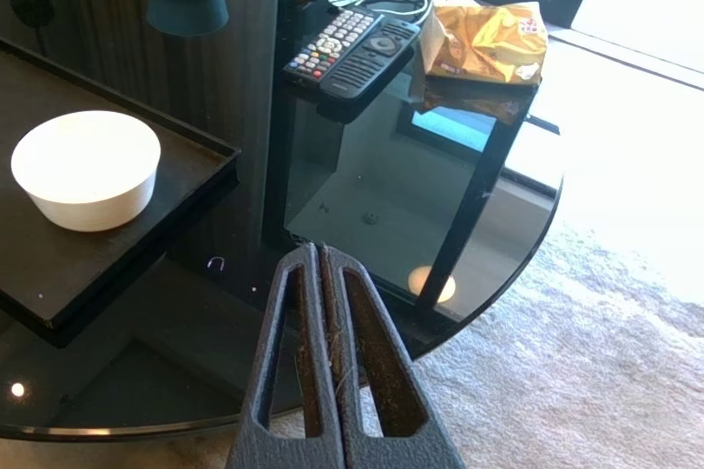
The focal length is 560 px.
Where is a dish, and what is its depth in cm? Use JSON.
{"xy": [88, 171], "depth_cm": 47.1}
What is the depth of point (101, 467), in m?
0.774
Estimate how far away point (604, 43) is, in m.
1.624
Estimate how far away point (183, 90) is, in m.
0.612
